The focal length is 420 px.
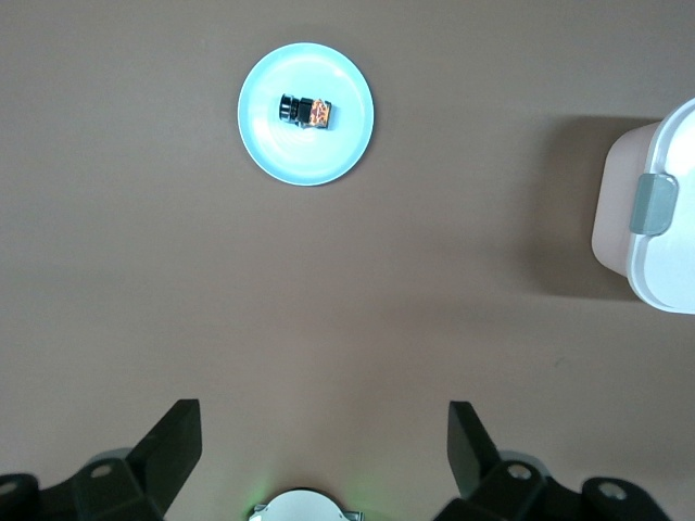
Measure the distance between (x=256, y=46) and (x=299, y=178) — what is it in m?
0.186

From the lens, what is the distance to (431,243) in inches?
24.23

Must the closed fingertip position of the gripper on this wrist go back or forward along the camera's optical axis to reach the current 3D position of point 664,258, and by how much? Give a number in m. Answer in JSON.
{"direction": "forward", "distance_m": 0.290}

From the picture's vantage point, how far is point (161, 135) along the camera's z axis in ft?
1.955

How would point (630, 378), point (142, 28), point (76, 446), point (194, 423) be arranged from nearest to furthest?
point (194, 423) → point (142, 28) → point (630, 378) → point (76, 446)

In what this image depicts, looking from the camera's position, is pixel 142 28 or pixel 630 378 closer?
pixel 142 28

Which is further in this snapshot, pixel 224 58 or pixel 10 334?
pixel 10 334

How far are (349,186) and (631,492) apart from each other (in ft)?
1.765

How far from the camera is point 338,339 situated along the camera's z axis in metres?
0.651

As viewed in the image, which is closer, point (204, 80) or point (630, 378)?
point (204, 80)

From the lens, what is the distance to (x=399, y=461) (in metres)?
0.693

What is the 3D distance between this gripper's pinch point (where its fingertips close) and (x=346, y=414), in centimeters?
54.4

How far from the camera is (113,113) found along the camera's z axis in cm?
59.1

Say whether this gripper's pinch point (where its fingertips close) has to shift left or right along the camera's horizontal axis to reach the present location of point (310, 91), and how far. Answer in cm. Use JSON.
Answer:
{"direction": "left", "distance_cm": 4.5}

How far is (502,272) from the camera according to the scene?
62.1cm

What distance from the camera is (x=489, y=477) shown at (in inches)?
4.15

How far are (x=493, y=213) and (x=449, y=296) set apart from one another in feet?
0.452

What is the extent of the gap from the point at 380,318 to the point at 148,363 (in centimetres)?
37.9

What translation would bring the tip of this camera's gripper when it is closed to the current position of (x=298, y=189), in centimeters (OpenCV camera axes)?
(-6.6, -17.2, 44.2)

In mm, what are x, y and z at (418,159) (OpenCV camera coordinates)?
(95, -150, 591)

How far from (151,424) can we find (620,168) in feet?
2.603

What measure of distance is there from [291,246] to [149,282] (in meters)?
0.228

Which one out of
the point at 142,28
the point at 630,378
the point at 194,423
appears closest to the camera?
the point at 194,423

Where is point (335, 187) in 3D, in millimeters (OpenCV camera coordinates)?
(-23, -112, 604)

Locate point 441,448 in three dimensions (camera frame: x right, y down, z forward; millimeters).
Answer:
(148, 300, 686)

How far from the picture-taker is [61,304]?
2.147 feet

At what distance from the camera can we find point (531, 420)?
26.36 inches
